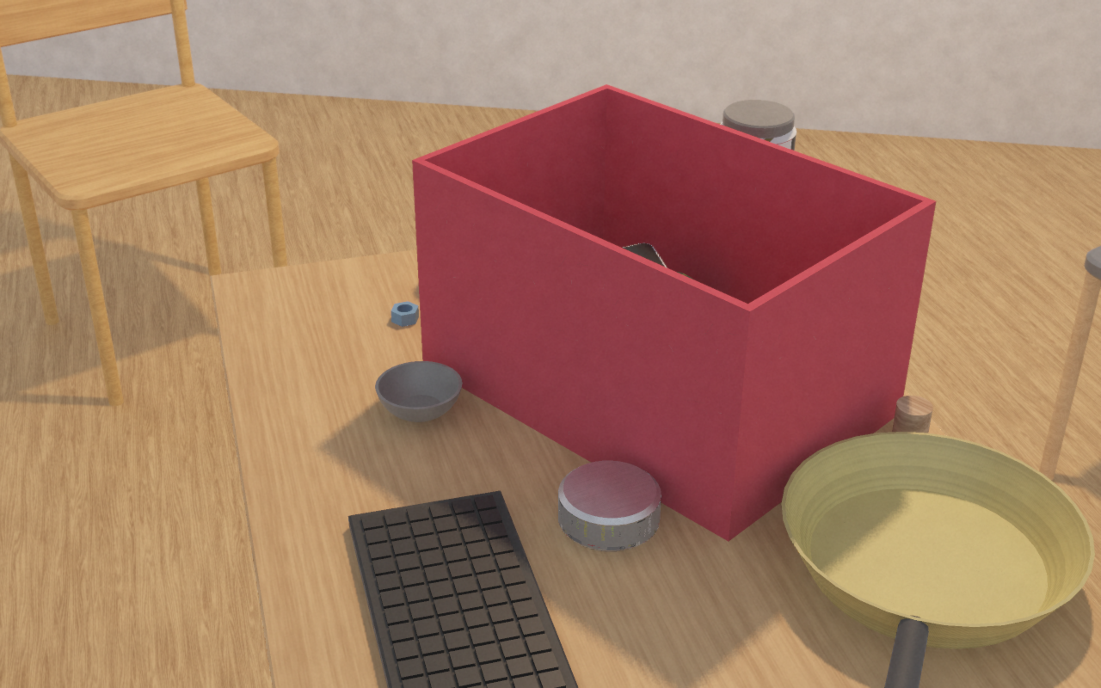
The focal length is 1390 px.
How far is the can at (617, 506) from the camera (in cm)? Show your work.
Actual span ≈ 8.2 cm
Opposite edges: (558, 506), (660, 506)
Span in pixels = 660 - 558 = 102 px
Depth = focal length * actual span / span in pixels = 1390 * 8.2 / 102 = 111.7 cm
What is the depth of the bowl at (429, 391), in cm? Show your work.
Actual span ≈ 7.8 cm
Opposite edges: (376, 391), (459, 391)
Span in pixels = 459 - 376 = 83 px
Depth = focal length * actual span / span in pixels = 1390 * 7.8 / 83 = 130.6 cm
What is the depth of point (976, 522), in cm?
115.9
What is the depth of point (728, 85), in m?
3.912
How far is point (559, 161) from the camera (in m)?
1.388
